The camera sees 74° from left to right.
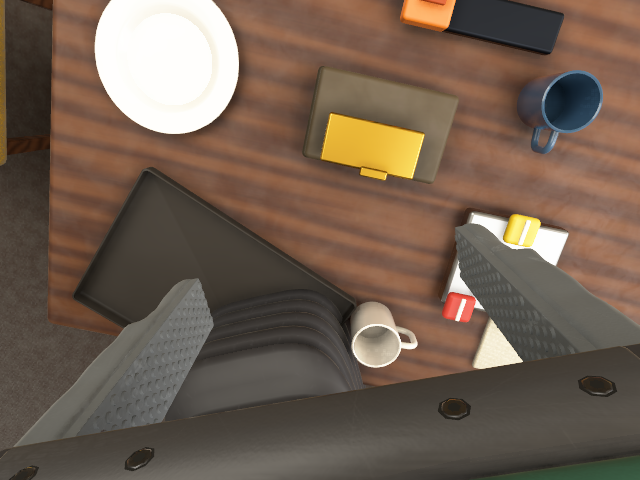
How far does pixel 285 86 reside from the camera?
70.3 cm

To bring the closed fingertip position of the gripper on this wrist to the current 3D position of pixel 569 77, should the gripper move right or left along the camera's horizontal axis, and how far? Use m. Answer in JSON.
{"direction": "right", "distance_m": 0.372}

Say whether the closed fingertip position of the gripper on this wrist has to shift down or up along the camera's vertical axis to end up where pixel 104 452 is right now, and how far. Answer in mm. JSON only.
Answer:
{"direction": "down", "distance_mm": 19}

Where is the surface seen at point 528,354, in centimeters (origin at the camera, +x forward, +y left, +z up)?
(11.6, -5.7, -3.1)

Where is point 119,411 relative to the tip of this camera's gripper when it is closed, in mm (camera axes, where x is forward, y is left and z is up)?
(-72, 57, -29)

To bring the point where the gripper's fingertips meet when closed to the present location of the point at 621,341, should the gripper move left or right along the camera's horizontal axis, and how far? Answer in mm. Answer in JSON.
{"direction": "right", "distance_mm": 57}

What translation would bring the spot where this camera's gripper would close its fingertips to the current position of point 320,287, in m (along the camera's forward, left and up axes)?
(0.621, 0.003, -0.073)

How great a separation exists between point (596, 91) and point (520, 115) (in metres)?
0.109

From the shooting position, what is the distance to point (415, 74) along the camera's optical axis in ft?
2.274

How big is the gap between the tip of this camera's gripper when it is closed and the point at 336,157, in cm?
45.2

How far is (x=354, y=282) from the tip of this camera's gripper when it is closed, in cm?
62.7

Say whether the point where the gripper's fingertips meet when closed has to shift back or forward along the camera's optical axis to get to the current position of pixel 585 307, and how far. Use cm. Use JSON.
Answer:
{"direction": "back", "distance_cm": 8.5}

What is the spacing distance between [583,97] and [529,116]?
0.260 ft

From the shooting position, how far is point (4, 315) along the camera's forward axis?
1678 mm

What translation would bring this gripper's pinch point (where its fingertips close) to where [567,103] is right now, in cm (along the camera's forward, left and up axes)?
(50.5, -39.7, 23.8)

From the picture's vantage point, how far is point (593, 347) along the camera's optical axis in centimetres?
8.7

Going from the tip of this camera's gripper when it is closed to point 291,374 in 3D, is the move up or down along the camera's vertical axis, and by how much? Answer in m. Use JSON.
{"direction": "down", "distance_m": 0.179}

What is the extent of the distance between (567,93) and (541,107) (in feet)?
0.376

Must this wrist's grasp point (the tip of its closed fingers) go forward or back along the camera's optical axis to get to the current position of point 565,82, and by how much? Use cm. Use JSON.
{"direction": "forward", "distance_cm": 48.4}

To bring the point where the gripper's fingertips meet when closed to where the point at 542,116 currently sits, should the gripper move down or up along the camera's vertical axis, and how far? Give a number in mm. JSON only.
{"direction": "up", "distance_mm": 196}
